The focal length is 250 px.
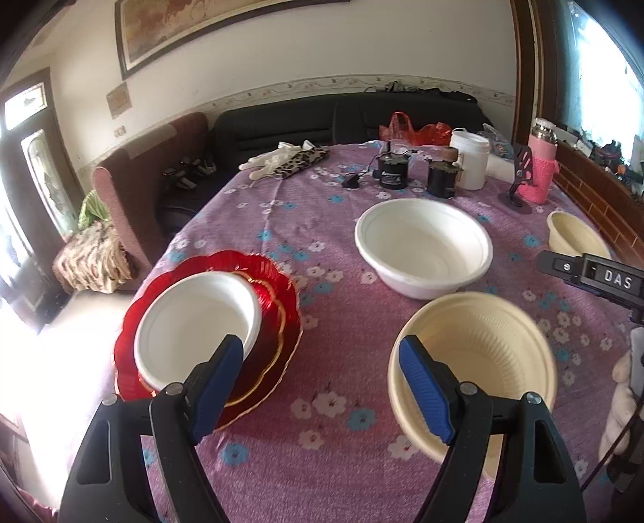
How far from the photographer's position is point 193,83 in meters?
1.28

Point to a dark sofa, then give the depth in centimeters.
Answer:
[282,124], 132.3 centimeters

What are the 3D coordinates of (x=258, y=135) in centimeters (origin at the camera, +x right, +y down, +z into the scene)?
(-40.0, -85.8, 136.4)

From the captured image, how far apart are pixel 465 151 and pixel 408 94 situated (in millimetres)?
1202

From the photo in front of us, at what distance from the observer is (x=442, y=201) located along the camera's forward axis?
394 mm

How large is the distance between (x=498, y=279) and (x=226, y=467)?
35.3cm

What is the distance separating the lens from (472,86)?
3.684 feet

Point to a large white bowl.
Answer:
(423, 249)

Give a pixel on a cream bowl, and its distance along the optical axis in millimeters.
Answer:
(483, 346), 187 millimeters

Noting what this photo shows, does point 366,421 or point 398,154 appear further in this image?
point 398,154

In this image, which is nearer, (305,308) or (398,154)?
(305,308)

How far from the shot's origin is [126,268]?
45.91 inches

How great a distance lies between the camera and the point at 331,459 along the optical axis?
14.9 cm

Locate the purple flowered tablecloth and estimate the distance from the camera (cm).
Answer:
(322, 451), 15.5 cm

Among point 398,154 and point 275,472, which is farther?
point 398,154

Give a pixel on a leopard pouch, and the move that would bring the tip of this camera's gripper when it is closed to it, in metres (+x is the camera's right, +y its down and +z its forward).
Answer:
(294, 161), offset (-0.064, -0.292, 0.407)

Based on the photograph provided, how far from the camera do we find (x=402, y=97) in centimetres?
115.8

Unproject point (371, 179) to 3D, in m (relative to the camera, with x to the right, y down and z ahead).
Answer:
(0.102, -0.187, 0.475)

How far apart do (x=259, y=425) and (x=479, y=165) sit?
0.53 meters

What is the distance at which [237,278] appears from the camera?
0.23 meters

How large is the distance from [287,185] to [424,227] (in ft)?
1.01

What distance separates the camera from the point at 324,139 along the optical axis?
132.9 cm

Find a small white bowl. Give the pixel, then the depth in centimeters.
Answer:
(193, 322), 23.3 centimeters
